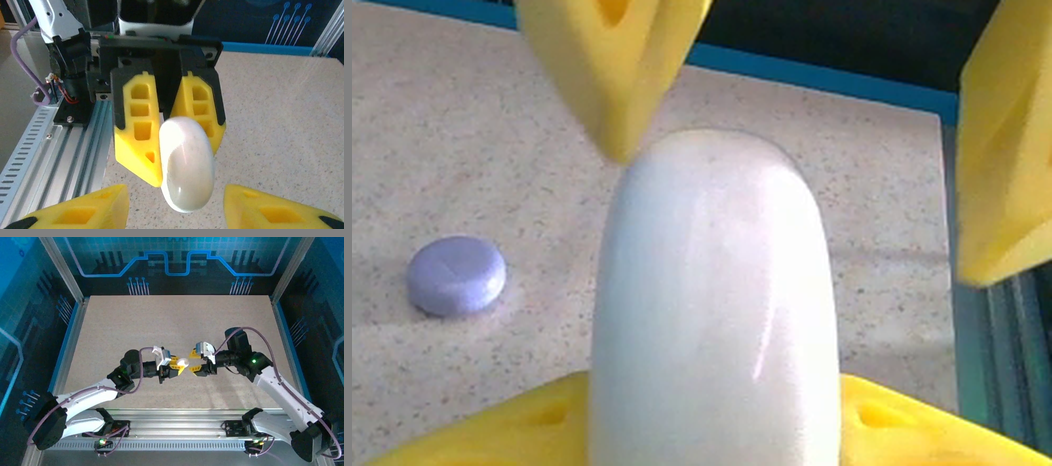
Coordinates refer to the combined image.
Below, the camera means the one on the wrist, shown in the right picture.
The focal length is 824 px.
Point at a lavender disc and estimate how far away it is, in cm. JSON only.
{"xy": [454, 279], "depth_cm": 41.1}
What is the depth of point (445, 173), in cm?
51.8
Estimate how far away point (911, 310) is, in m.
0.455
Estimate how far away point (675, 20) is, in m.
0.110
